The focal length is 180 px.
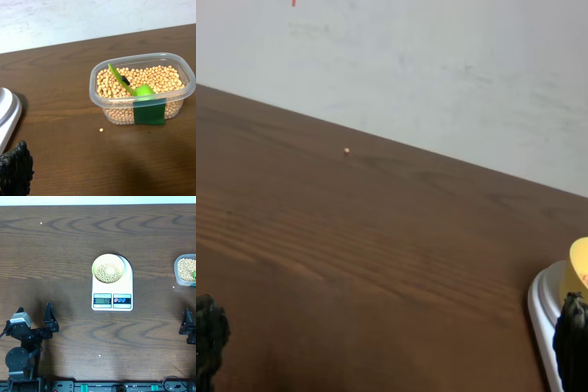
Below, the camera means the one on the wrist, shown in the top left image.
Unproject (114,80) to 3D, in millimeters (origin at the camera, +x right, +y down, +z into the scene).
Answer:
(28, -28, 288)

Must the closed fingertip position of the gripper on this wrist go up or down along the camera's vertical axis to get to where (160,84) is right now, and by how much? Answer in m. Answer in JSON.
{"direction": "up", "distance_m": 0.056}

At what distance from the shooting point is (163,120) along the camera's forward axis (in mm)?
271

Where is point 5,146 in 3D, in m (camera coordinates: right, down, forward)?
(-0.155, 0.082, 0.314)

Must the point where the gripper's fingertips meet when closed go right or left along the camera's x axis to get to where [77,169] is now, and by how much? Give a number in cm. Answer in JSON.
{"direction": "left", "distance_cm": 3.8}

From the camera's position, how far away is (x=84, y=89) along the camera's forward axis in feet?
1.280

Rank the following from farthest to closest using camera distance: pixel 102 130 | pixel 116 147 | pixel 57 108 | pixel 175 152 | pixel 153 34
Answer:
1. pixel 153 34
2. pixel 57 108
3. pixel 102 130
4. pixel 116 147
5. pixel 175 152

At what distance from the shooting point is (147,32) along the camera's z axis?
21.48 inches

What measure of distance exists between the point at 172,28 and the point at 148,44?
13.1 centimetres

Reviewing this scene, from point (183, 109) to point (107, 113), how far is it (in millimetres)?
133

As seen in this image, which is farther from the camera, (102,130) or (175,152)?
(102,130)

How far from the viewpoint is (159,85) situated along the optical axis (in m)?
0.270

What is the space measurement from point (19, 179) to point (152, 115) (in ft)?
0.697

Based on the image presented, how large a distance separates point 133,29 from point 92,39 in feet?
0.455

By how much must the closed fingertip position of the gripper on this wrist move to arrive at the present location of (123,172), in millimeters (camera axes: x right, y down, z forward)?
(25, 65, 140)

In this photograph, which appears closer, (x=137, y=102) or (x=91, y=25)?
(x=137, y=102)

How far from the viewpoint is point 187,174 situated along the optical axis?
0.694 feet

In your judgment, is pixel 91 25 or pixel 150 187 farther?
pixel 91 25

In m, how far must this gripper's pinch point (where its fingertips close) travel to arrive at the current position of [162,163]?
0.166

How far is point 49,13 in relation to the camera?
545 mm

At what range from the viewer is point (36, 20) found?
560mm

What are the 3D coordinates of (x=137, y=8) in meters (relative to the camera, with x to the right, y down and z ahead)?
(0.122, -0.276, 0.530)

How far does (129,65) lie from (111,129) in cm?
12.0

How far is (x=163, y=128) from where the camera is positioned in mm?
270

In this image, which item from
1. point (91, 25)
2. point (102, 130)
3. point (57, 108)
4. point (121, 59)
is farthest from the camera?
point (91, 25)

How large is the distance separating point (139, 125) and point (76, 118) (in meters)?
0.116

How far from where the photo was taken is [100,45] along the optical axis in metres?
0.541
